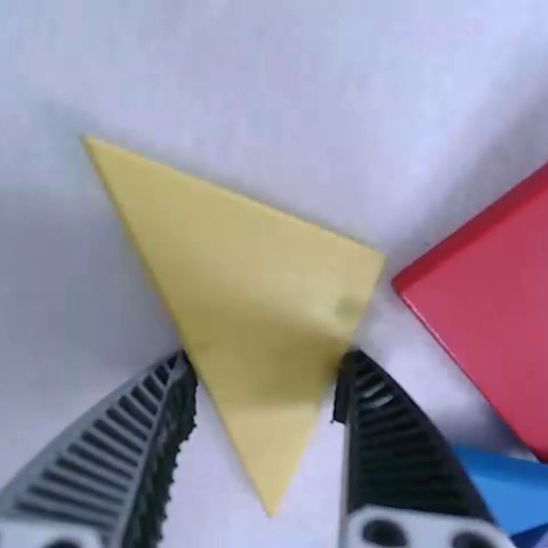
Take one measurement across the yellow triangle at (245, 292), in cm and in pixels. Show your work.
Physical size ~ 4.4 cm
Edges: (177, 327), (353, 239)
Apparent size = sqrt((353 - 177)**2 + (327 - 239)**2) = 197 px
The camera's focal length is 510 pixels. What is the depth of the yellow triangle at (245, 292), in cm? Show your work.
Depth = focal length * physical size / apparent size = 510 * 4.4 / 197 = 11.4 cm
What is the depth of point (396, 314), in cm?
11.9
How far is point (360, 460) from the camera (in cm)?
8.9
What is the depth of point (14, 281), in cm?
11.1
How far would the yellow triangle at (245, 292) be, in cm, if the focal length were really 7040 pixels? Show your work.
Depth = focal length * physical size / apparent size = 7040 * 4.4 / 197 = 157.2 cm
